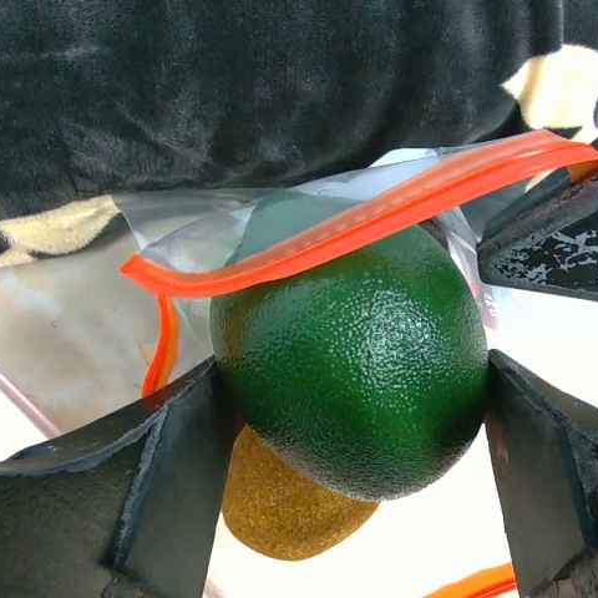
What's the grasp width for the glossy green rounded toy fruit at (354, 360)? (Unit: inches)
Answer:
I'd put it at 2.5 in.
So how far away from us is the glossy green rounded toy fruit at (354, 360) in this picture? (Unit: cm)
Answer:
It's roughly 10.5 cm from the lens.
